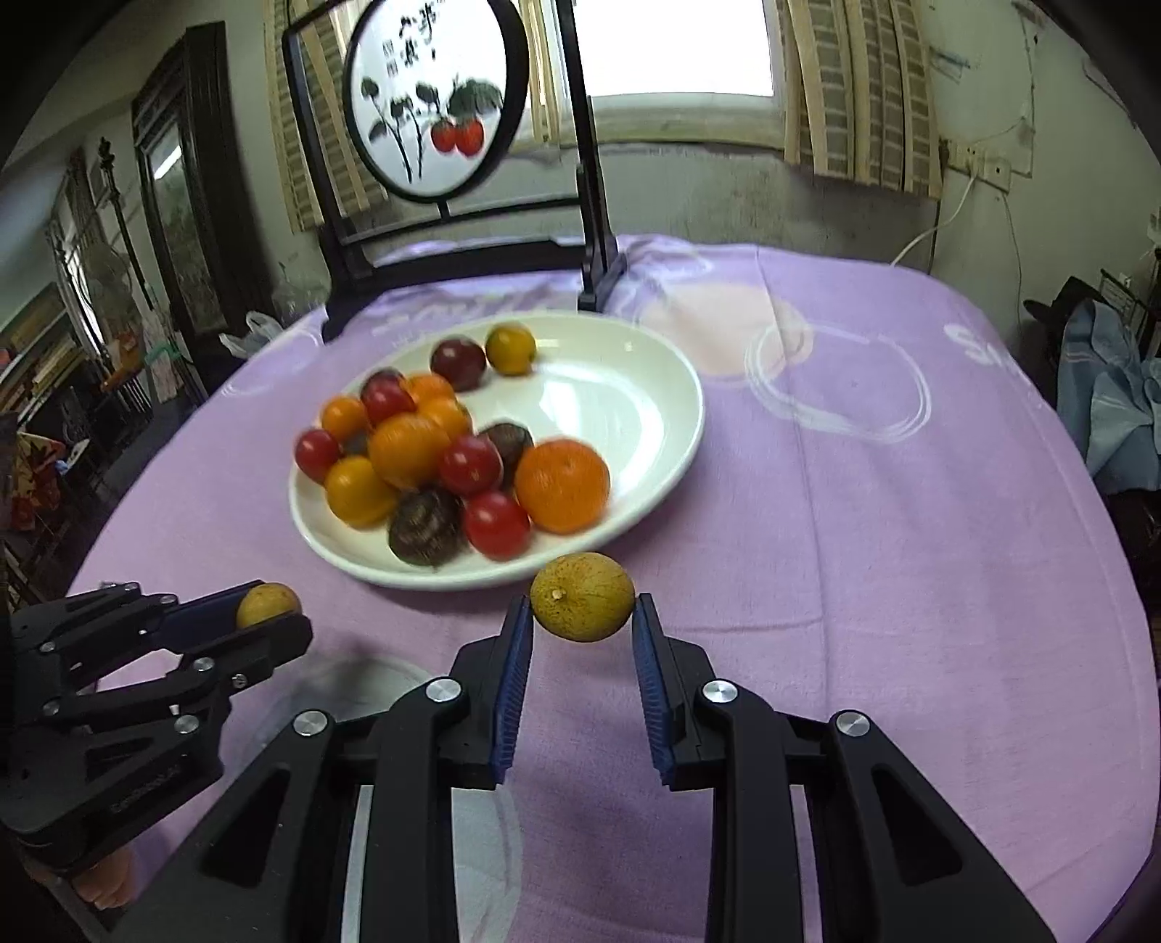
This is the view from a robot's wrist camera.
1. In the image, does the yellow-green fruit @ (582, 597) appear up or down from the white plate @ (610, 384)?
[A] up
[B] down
[B] down
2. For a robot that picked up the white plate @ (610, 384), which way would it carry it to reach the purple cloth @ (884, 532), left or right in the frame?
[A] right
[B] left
[A] right
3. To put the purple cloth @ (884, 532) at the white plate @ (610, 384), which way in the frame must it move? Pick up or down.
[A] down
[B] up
[B] up
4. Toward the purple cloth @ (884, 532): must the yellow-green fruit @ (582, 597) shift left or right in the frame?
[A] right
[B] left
[A] right
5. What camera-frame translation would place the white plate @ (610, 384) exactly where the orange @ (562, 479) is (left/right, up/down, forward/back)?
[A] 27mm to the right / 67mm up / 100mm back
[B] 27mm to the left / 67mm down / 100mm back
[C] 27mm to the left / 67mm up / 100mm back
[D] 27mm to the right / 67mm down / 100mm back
[B] 27mm to the left / 67mm down / 100mm back
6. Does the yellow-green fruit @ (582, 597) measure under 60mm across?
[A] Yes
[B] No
[A] Yes
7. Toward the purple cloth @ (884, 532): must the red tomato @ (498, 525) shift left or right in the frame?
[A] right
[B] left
[A] right
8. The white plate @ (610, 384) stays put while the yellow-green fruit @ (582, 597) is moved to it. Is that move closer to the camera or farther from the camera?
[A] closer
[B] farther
[B] farther
